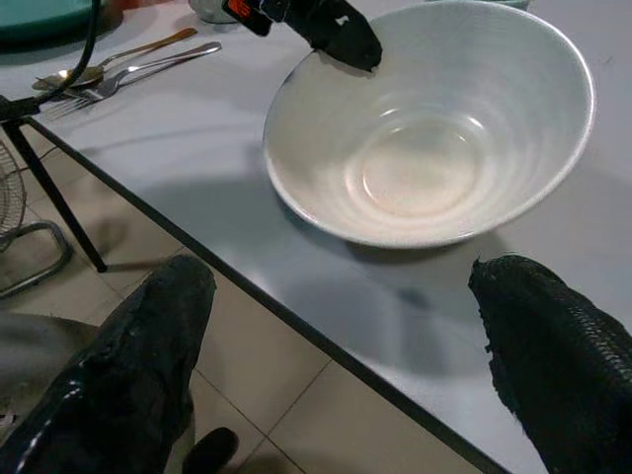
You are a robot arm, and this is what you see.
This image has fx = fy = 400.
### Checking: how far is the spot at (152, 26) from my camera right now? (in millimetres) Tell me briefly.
About 446 mm.

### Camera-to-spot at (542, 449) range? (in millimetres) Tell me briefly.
71 mm.

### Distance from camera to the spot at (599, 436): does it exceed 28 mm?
yep

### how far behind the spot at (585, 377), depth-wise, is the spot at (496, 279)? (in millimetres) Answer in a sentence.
The spot at (496, 279) is 27 mm farther back.

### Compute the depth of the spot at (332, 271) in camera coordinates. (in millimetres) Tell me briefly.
Depth: 204 mm.

